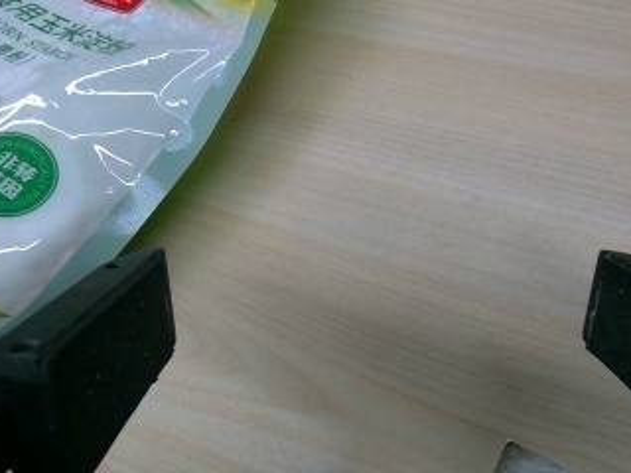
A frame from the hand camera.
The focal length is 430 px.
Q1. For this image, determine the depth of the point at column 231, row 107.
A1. about 0.170 metres

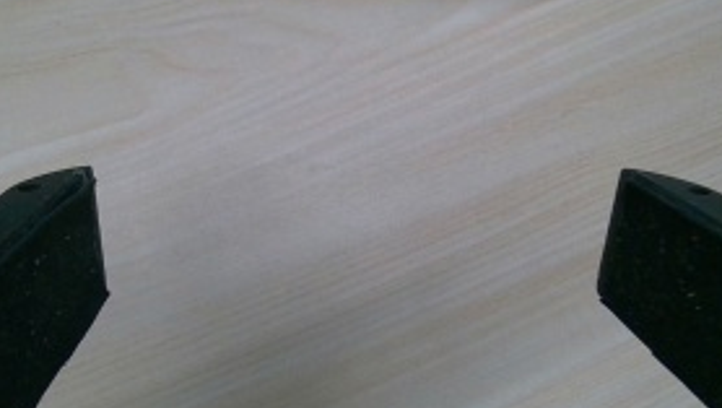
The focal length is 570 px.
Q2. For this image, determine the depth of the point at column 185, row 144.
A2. about 0.174 metres

